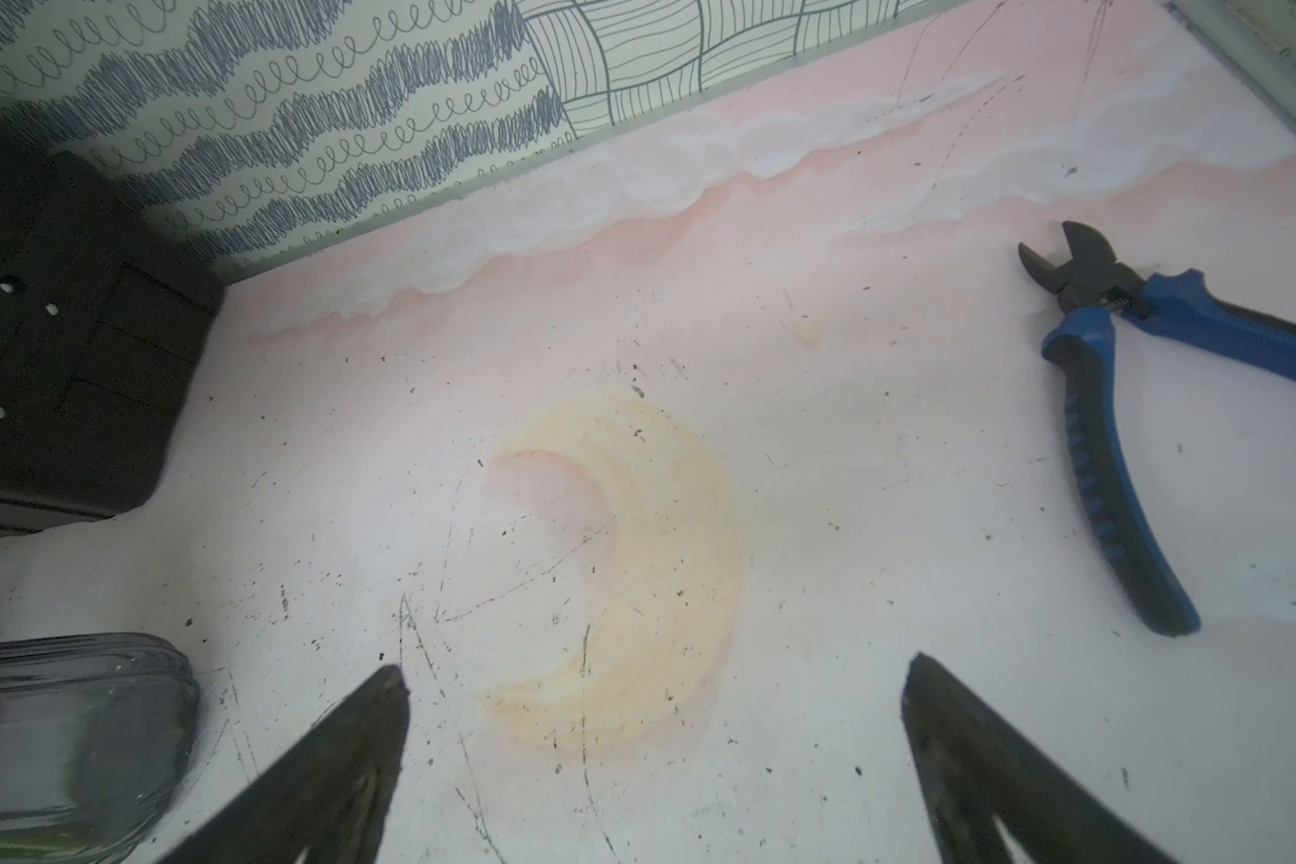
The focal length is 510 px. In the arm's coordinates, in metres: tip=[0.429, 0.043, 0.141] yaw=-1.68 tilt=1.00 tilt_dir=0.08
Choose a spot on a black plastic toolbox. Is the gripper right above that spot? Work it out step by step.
Black plastic toolbox: pixel (73, 310)
Going straight down, the gripper lands at: (739, 699)
Gap right in the picture: about -0.381 m
Gap up in the picture: about 0.193 m
Picture right, in the arm's axes = (cos(yaw), sin(yaw)) = (cos(-1.68), sin(-1.68)) = (-0.109, -0.994)
Picture up, in the arm's axes = (-sin(yaw), cos(yaw)) = (0.994, -0.109)
Move = gap right * picture right + gap up * picture up = -0.381 * (-0.109, -0.994) + 0.193 * (0.994, -0.109) = (0.233, 0.358) m
Target = tip + move = (0.429, 0.043) + (0.233, 0.358) = (0.662, 0.401) m
Distance to move = sqrt(0.233^2 + 0.358^2) = 0.427 m
Lined up (within 0.02 m)? 0.427 >= 0.02, so no
